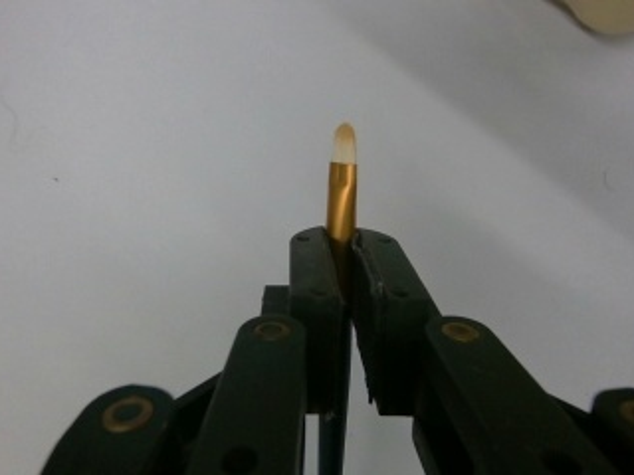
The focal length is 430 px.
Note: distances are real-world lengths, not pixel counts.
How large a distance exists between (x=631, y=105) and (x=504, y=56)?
0.158ft

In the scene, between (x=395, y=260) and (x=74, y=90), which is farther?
(x=74, y=90)

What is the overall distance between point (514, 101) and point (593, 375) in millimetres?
104

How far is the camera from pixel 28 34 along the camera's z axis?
0.17 m

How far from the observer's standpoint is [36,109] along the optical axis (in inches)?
6.74

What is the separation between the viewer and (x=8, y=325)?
6.80 inches

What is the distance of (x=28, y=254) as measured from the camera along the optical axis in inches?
6.77

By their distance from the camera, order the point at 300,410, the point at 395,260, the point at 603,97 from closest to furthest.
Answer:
the point at 300,410
the point at 395,260
the point at 603,97

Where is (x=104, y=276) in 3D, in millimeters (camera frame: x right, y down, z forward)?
(-86, 16, 170)

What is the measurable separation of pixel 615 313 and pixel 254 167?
143mm

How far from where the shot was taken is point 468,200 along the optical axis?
6.34 inches

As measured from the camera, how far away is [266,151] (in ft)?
0.54

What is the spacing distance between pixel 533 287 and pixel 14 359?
207 millimetres

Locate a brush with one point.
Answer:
[341,187]

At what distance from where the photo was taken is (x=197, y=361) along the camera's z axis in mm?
168

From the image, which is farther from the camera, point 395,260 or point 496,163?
point 496,163

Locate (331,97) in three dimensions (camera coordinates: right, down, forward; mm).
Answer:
(6, -53, 164)

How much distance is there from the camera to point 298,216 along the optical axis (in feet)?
0.54
